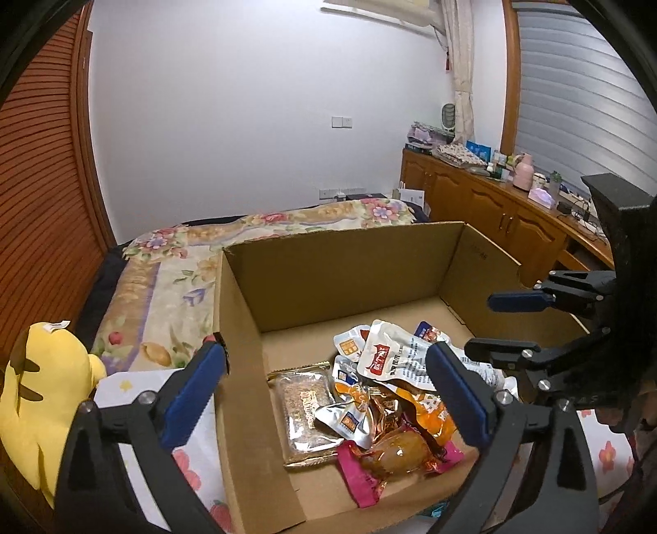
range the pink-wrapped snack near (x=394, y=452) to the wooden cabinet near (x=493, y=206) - 151.5 centimeters
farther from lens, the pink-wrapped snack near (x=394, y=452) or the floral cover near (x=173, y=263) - The floral cover
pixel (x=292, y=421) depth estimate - 19.3 centimeters
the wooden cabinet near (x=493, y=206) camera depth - 121.9 centimeters
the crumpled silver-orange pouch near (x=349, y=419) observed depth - 18.6 centimeters
